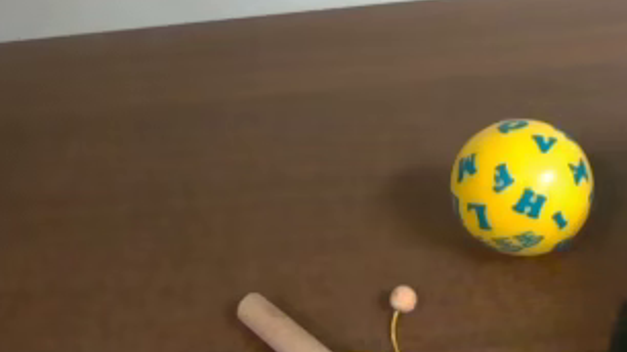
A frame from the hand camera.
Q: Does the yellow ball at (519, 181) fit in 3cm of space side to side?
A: No
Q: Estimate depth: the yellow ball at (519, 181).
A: About 31.4cm
